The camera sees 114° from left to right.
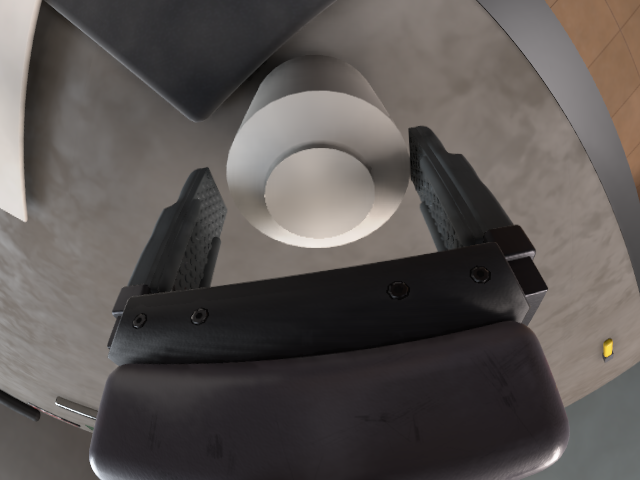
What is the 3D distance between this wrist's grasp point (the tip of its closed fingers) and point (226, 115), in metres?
0.081

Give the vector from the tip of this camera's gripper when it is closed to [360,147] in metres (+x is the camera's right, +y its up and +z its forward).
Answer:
(0.019, 0.000, -0.038)

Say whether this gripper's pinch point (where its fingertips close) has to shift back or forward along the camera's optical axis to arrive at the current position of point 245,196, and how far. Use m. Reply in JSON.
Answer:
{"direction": "back", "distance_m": 0.021}

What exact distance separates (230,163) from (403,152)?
68 mm

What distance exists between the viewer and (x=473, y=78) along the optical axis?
0.567ft

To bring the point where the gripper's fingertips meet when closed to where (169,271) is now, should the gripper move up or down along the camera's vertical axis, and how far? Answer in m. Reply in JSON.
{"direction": "down", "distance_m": 0.044}

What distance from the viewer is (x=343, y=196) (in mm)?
120

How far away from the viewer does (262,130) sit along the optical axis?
4.32 inches

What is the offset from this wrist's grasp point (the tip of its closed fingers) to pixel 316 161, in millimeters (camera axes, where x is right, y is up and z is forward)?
(3, -6, -40)

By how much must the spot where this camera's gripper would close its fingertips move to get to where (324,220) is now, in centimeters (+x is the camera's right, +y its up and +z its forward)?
(0.6, -2.6, -2.2)

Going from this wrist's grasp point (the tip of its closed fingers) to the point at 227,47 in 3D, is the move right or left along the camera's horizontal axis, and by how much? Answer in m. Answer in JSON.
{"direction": "left", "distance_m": 0.044}

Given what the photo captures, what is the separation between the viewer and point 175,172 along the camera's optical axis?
0.702ft

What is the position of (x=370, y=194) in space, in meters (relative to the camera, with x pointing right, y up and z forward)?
(0.019, 0.017, 0.120)

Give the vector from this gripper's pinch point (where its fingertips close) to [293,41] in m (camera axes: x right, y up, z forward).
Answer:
(-0.011, 0.080, 0.009)

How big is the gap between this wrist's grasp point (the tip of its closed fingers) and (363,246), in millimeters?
134

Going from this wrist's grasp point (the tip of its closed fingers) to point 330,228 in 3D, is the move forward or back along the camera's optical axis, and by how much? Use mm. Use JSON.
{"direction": "back", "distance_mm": 19}

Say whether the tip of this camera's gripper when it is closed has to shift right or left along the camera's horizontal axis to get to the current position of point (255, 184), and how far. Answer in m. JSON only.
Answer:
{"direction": "left", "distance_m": 0.021}

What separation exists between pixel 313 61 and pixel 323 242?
3.60 inches

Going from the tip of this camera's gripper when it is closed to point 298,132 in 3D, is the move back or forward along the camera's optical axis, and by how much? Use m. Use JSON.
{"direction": "back", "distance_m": 0.042}

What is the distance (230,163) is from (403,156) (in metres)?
0.068
